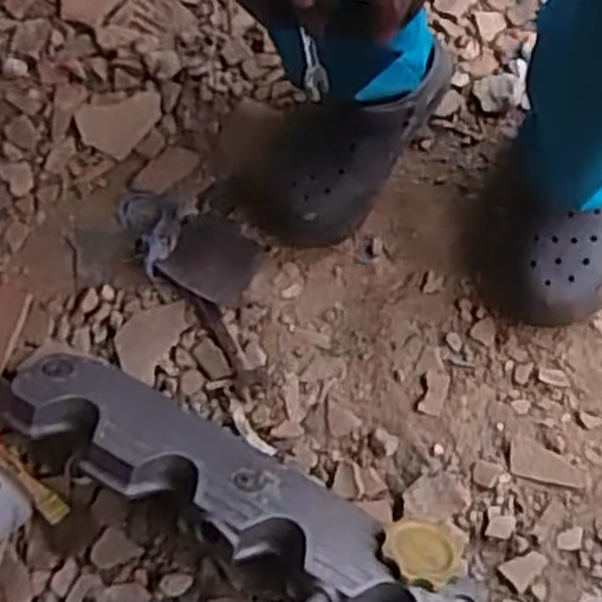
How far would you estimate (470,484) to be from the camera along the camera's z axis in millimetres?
810

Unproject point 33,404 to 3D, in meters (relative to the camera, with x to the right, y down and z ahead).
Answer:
(-0.237, 0.093, 0.810)

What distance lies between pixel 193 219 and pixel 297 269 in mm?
133

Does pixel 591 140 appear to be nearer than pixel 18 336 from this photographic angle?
Yes

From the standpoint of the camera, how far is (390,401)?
85.6cm

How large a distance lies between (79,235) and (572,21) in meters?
0.584

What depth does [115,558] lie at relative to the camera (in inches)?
33.12

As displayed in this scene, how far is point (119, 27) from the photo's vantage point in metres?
1.055

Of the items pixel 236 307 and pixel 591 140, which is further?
pixel 236 307

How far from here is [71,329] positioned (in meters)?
0.940

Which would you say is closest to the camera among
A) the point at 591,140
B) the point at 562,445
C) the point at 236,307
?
the point at 591,140

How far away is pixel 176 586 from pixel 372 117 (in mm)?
503

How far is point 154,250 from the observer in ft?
3.082

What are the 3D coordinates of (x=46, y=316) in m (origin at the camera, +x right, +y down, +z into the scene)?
(-0.266, 0.016, 0.949)

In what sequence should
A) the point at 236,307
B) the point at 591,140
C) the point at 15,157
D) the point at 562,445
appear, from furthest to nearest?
the point at 15,157 → the point at 236,307 → the point at 562,445 → the point at 591,140

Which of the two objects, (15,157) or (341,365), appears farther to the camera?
(15,157)

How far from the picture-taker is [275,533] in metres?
0.743

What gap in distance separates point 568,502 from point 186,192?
52.8cm

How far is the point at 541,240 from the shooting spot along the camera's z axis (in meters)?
0.825

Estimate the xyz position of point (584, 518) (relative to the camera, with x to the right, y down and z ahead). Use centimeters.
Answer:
(27.1, 20.7, 78.6)

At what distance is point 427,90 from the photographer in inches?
35.63

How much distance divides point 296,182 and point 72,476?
1.204 feet

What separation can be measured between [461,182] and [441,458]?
31.3 cm
